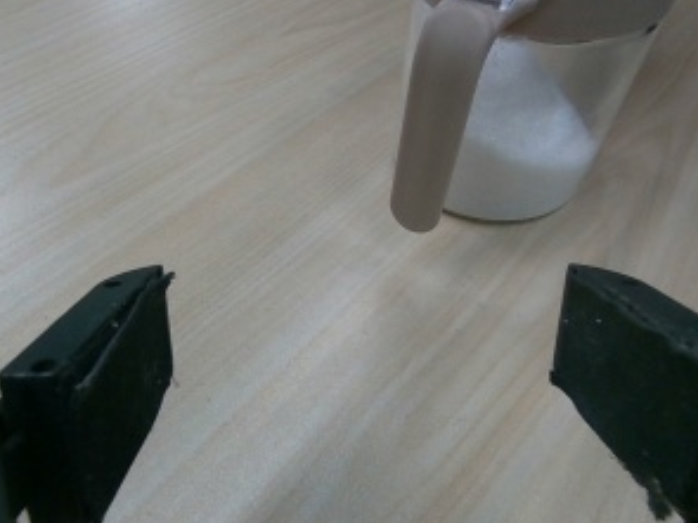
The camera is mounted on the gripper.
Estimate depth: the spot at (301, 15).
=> ~12.5 inches
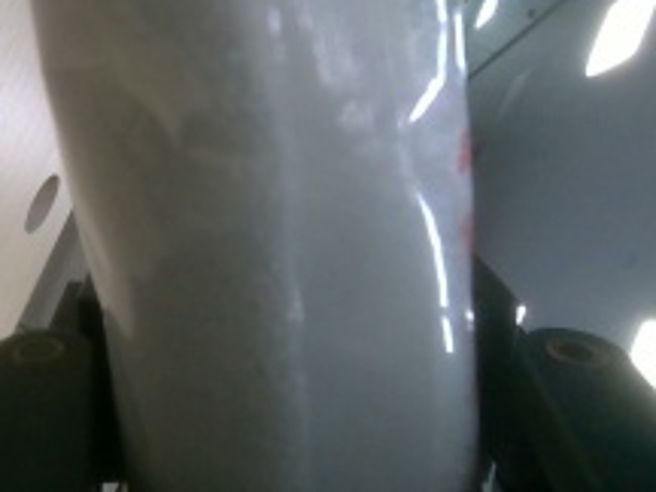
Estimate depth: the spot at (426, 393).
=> ~2.7 inches
